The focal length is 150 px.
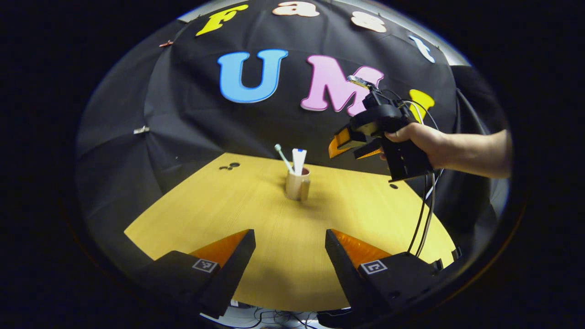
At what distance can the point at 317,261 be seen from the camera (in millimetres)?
262

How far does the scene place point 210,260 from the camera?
7.7 centimetres

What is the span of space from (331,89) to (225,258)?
2.256ft

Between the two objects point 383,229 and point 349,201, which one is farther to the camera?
point 349,201

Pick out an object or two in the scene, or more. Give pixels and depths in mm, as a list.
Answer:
- yellow desktop [256, 214]: 392 mm
- white toothpaste tube [299, 160]: 490 mm
- tan cup [298, 184]: 478 mm

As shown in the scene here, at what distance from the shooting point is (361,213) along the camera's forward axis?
0.434 metres

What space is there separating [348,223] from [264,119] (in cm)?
58.9

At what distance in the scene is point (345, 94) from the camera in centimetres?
54.6

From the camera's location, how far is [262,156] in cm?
77.3

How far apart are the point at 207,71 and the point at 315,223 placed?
877 mm

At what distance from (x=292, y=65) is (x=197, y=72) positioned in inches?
19.31

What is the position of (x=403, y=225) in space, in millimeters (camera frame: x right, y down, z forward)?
(412, 243, 379)

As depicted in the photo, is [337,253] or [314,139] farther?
[314,139]

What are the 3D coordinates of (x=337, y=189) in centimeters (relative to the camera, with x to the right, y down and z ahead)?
(18.5, 10.6, 57.2)

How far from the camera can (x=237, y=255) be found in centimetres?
9.3

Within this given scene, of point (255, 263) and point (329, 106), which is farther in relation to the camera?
point (329, 106)

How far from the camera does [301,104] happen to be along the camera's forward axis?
586 millimetres

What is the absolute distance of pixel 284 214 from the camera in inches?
16.09
